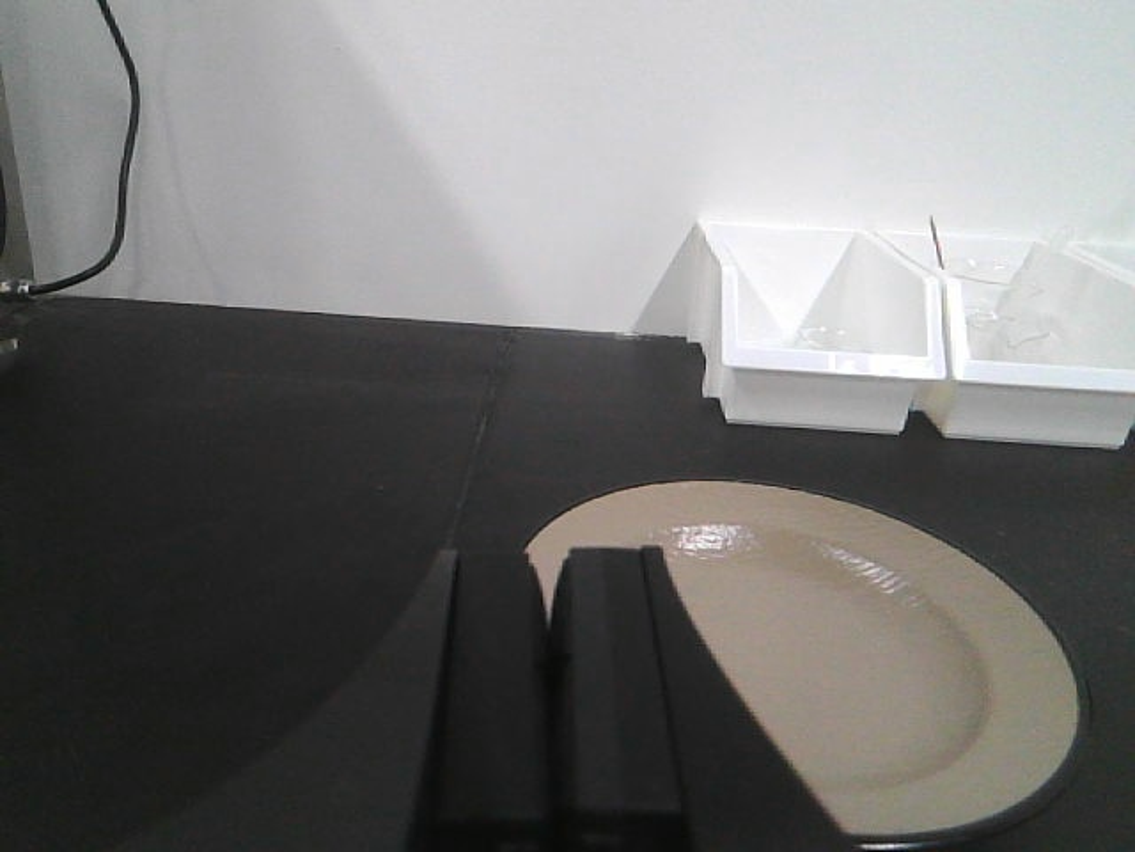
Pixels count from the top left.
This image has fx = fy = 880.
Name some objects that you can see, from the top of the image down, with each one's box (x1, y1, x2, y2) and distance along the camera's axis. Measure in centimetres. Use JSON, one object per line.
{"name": "white plastic bin", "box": [688, 222, 945, 433], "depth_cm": 83.0}
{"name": "white plastic bin", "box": [881, 233, 1135, 447], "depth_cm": 75.1}
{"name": "beige plate", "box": [528, 481, 1078, 836], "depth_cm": 34.9}

